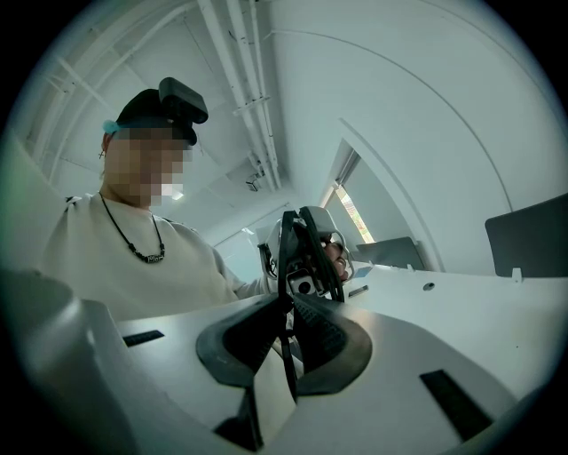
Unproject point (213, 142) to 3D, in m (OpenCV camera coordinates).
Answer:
(-1.250, -1.480, 1.933)

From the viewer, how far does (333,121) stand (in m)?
0.801

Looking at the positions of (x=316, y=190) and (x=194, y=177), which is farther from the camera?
(x=194, y=177)

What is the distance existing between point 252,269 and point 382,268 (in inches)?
94.65

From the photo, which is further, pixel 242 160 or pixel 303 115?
pixel 242 160

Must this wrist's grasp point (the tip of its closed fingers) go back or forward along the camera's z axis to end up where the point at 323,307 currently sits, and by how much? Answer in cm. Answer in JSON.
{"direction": "back", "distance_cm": 2.9}

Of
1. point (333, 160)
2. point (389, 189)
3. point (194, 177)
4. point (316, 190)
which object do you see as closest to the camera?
point (389, 189)

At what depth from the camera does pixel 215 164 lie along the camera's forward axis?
7.857 ft

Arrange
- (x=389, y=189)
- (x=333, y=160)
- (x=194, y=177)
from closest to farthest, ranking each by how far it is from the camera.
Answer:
1. (x=389, y=189)
2. (x=333, y=160)
3. (x=194, y=177)

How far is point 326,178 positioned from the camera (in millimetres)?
1378

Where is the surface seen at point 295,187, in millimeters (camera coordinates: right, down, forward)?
(213, -825, 2633)

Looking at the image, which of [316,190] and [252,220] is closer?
[316,190]

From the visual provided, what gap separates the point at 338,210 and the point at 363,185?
70.9cm

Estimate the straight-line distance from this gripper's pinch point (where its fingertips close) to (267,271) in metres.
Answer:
0.107

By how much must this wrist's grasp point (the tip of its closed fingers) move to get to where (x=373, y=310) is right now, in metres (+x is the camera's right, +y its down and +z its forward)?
(0.499, 0.411, 0.495)

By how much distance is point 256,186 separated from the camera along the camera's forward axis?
9.254 feet

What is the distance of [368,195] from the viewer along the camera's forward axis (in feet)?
3.783

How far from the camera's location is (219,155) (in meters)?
2.255

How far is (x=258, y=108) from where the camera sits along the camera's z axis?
1.205 metres

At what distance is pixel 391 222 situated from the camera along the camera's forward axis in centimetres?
100.1

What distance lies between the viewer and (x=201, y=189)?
112.33 inches

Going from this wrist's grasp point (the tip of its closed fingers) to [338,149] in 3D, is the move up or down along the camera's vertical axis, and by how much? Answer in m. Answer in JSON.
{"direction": "up", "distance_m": 0.685}

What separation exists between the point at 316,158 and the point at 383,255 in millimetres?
1163

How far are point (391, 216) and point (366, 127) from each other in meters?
0.757

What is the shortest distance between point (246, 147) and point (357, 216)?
7.699 feet

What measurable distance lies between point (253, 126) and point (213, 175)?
5.539 ft

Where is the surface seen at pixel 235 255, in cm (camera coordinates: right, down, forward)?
(-108.9, 60.5, 279.5)
